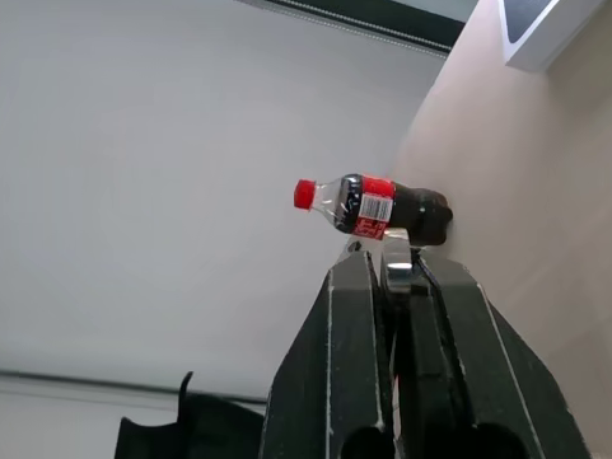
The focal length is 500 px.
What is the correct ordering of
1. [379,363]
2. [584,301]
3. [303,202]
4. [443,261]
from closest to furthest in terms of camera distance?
1. [379,363]
2. [443,261]
3. [584,301]
4. [303,202]

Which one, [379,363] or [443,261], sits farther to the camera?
[443,261]

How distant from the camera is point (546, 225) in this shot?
328 mm

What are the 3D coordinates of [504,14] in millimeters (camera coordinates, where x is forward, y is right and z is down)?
(382, 156, -169)

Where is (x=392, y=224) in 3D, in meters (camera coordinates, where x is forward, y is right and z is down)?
(0.468, 0.082, -0.005)

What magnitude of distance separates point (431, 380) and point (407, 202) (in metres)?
0.416

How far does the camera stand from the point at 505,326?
68 mm

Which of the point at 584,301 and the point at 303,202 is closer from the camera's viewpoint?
the point at 584,301

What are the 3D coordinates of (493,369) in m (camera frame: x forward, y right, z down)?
(0.061, 0.023, 0.017)

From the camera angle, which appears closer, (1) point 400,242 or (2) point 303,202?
(1) point 400,242

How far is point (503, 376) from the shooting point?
2.37 inches

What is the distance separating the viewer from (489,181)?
0.419 metres

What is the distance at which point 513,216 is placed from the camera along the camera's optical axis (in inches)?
14.64

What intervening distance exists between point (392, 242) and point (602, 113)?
10.98 inches

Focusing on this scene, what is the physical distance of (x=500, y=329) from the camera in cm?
6.7

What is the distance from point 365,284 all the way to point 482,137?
1.337ft

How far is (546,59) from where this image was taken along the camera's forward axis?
1.159ft

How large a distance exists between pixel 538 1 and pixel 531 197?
0.450 feet

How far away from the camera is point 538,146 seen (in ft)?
1.160

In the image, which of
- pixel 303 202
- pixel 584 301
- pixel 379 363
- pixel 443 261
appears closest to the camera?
pixel 379 363

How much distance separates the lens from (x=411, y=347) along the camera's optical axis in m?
0.067

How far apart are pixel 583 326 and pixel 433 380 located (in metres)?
0.262
